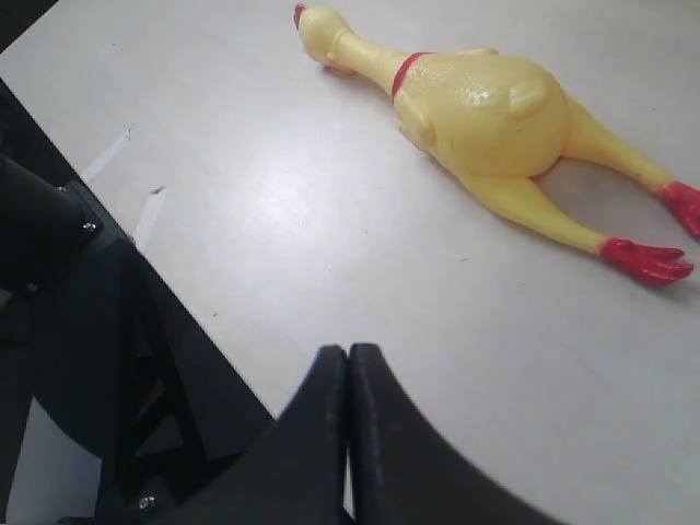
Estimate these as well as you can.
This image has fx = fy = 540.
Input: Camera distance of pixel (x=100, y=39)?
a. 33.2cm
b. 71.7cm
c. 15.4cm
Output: b
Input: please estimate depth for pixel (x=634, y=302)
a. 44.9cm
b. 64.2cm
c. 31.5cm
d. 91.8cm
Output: c
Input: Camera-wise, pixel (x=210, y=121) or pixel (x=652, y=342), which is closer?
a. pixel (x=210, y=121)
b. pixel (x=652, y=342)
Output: b
